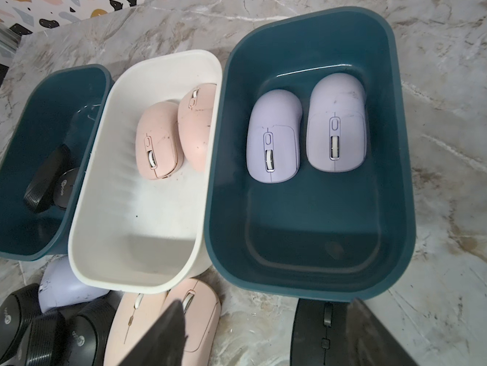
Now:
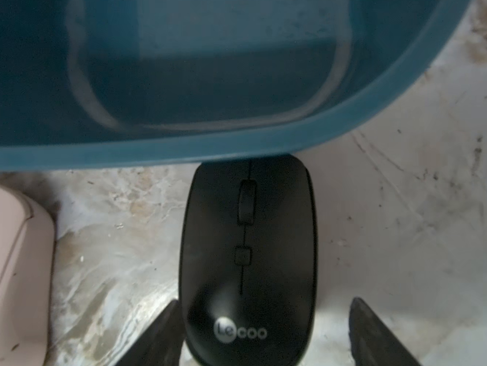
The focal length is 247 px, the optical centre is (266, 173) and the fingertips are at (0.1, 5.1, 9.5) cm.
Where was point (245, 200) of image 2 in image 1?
[327, 314]
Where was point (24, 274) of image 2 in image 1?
[210, 333]
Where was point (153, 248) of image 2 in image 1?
[271, 332]
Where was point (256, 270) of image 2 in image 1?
[332, 352]
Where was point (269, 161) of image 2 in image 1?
[340, 302]
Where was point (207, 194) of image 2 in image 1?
[307, 307]
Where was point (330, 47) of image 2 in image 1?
[372, 236]
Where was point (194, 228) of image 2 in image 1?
[300, 324]
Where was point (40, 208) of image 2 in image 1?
[218, 298]
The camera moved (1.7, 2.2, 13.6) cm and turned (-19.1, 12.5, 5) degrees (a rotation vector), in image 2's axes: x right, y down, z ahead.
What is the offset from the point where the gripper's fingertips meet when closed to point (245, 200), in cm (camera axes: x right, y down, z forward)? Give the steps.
Match in image 1: (327, 314)
Lens distortion: small
Corrected for the turn = (327, 314) rotated by (19.1, -12.5, -5) degrees = (275, 214)
Parallax in x = 275 - 245 = 30 px
Pixels from centre = 275 - 266 = 9 px
Depth = (focal length * move right - pixels from centre * move ahead) / parallax = (247 * 1.7 - 9 * 13.6) / 30 = (419.9 - 122.4) / 30 = 297.5 / 30 = 9.9 cm
Right of the camera = (x - centre x) * depth / focal length = (245 - 266) * 9.9 / 247 = -0.8 cm
Down from the camera = (y - centre y) * depth / focal length = (200 - 173) * 9.9 / 247 = 1.1 cm
Offset = (right, down, depth) - fingertips = (-0.8, 1.1, 9.9) - (0.1, 5.1, 9.5) = (-0.9, -4.0, 0.4) cm
Would closing now pinch that exact spot? no
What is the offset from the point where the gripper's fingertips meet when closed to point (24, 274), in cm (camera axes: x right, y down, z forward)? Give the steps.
Match in image 1: (210, 333)
Lens distortion: small
Corrected for the turn = (210, 333) rotated by (19.1, -12.5, -5) degrees = (172, 246)
Parallax in x = 172 - 24 = 148 px
Pixels from centre = 172 - 266 = -94 px
Depth = (focal length * move right - pixels from centre * move ahead) / parallax = (247 * 1.7 - (-94) * 13.6) / 148 = (419.9 - (-1278.4)) / 148 = 1698.3 / 148 = 11.5 cm
Right of the camera: about -11.3 cm
Down from the camera: about 4.4 cm
Offset = (right, down, depth) - fingertips = (-11.3, 4.4, 11.5) - (0.1, 5.1, 9.5) = (-11.4, -0.7, 2.0) cm
Would closing now pinch that exact spot? no
